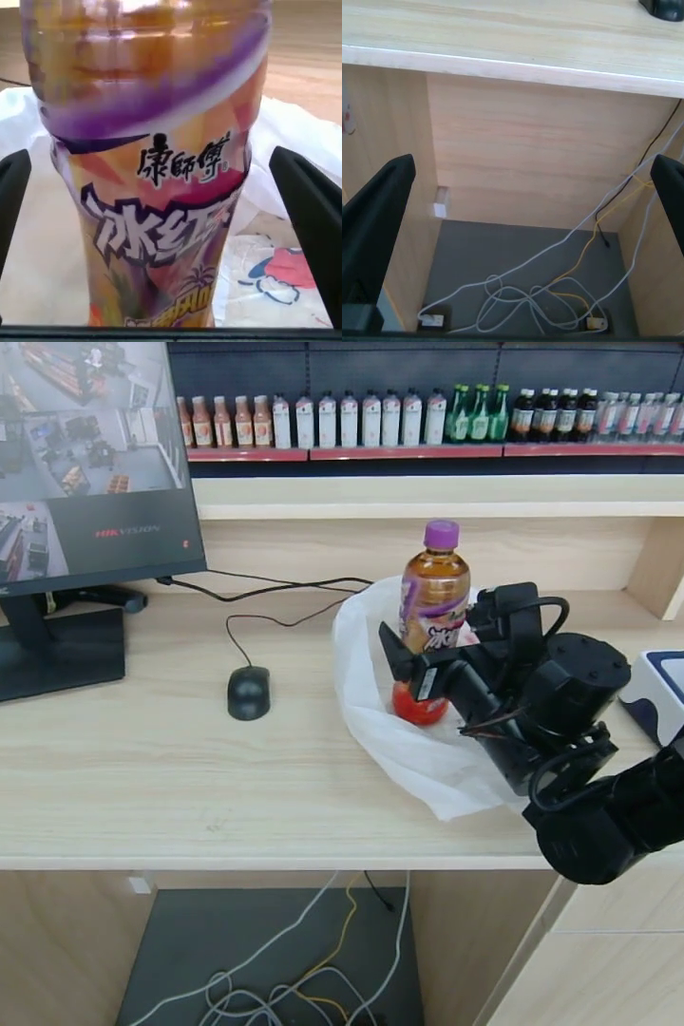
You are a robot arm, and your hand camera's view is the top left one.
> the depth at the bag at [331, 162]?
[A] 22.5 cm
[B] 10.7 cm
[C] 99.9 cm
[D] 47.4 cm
[A] 22.5 cm
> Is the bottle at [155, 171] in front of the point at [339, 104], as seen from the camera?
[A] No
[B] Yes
[B] Yes
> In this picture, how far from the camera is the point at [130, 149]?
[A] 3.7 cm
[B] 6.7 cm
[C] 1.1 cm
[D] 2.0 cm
[B] 6.7 cm
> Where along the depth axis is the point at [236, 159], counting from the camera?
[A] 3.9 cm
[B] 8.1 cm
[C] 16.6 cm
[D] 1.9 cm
[B] 8.1 cm
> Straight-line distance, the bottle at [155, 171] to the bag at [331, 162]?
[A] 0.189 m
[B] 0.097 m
[A] 0.189 m
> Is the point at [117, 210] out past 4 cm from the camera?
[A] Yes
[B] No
[A] Yes
